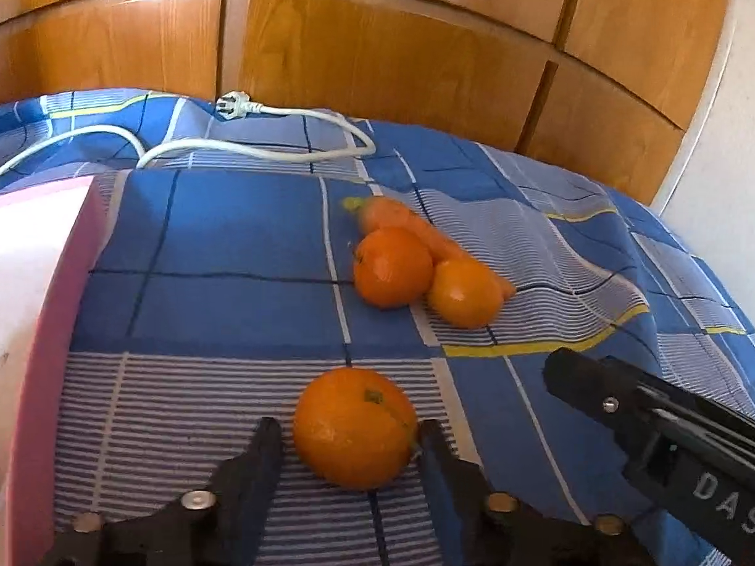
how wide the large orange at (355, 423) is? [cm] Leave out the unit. 3.7
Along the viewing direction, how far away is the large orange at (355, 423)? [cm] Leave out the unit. 10.4
